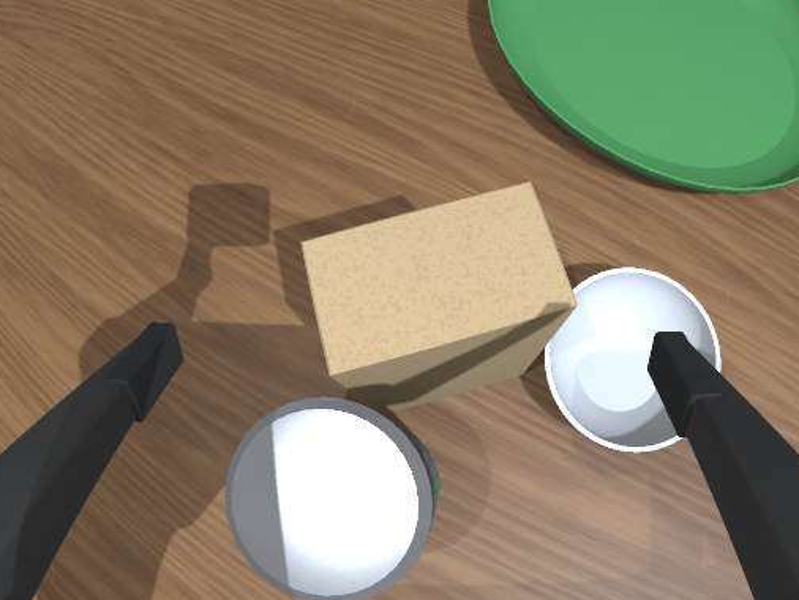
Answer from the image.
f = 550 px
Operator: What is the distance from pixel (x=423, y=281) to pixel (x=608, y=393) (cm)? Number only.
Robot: 16
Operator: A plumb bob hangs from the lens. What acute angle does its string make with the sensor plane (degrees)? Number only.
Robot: 73
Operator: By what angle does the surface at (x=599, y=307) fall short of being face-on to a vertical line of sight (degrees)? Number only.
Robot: 47
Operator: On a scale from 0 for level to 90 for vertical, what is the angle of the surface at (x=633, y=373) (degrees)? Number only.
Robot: 0
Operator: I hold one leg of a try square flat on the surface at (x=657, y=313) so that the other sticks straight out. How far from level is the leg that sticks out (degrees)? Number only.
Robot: 42
